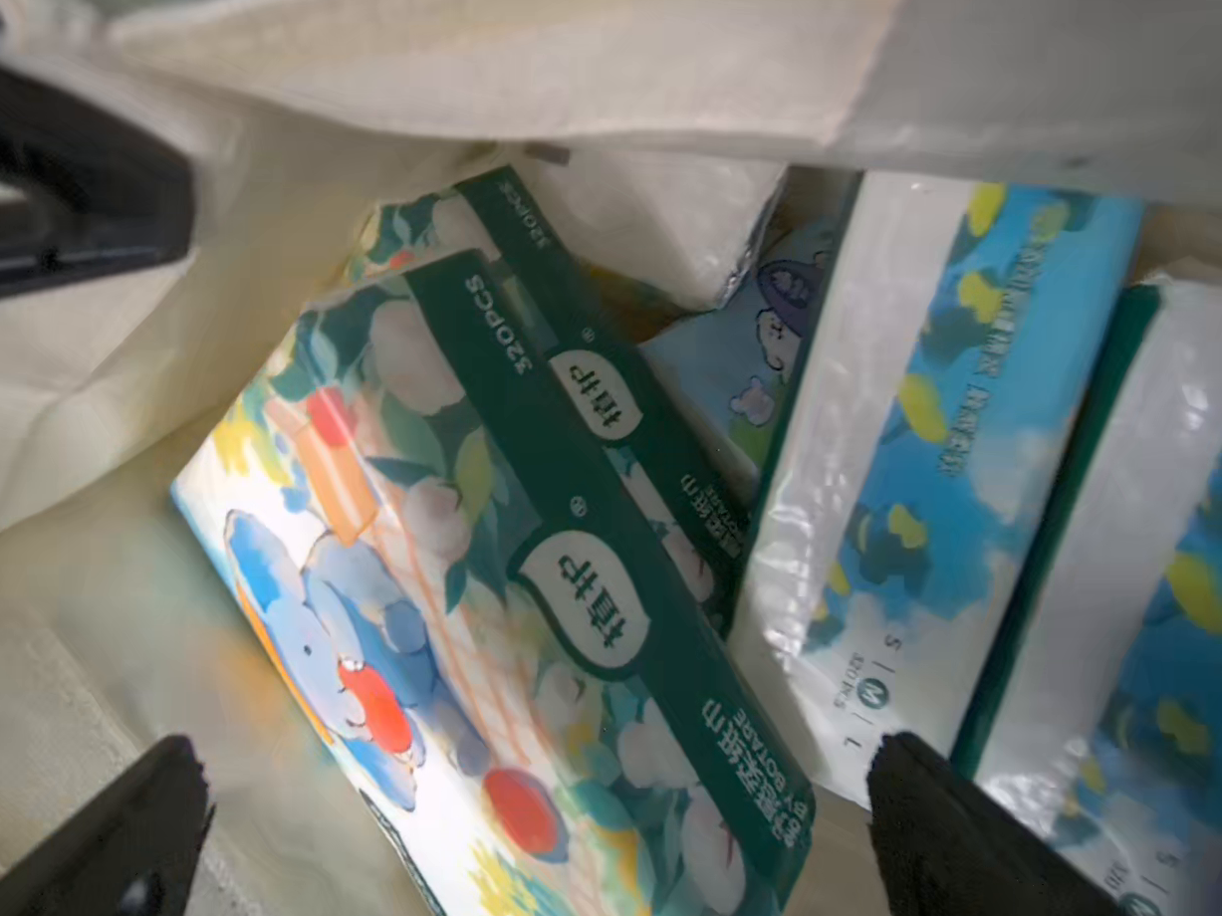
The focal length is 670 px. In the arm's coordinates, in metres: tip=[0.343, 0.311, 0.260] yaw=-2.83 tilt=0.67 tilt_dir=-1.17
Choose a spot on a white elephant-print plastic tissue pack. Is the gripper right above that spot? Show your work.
White elephant-print plastic tissue pack: pixel (458, 607)
Spot straight below the gripper: (539, 715)
Error right in the picture ≈ -0.015 m
Error up in the picture ≈ 0.019 m
Picture right, in the arm's axes = (cos(yaw), sin(yaw)) = (cos(-2.83), sin(-2.83)) = (-0.952, -0.307)
Picture up, in the arm's axes = (-sin(yaw), cos(yaw)) = (0.307, -0.952)
Move = error right × picture right + error up × picture up = -0.015 × (-0.952, -0.307) + 0.019 × (0.307, -0.952) = (0.020, -0.013) m
Goal = tip + move = (0.343, 0.311) + (0.020, -0.013) = (0.363, 0.298) m
Distance to move = √(0.020² + (-0.013)²) = 0.024 m
Lined up (within 0.02 m)? 0.024 ≥ 0.02, so no
